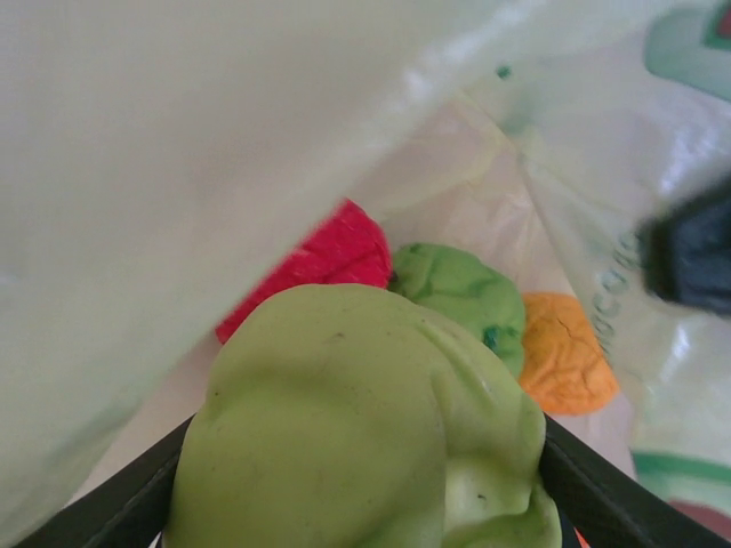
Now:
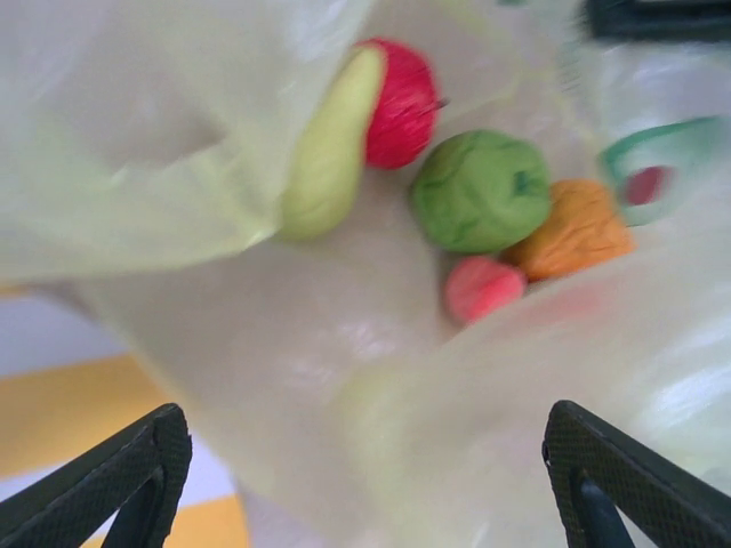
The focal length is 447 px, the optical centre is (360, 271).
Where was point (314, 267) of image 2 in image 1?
hidden
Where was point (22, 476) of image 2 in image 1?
out of view
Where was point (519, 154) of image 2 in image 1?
[494, 299]
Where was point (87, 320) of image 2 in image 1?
out of view
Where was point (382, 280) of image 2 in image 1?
hidden
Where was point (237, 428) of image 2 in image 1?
out of view
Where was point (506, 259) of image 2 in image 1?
hidden
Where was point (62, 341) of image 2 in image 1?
out of view
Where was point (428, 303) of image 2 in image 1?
hidden
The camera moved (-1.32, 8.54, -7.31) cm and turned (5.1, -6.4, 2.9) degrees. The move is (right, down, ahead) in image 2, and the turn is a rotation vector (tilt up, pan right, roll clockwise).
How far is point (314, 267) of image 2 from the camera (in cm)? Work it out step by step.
Same point in image 1: hidden, so can't triangulate
Depth by eye ≈ 23.4 cm
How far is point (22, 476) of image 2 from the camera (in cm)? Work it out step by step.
Same point in image 1: out of view, so can't triangulate
Depth by eye ≈ 15.5 cm
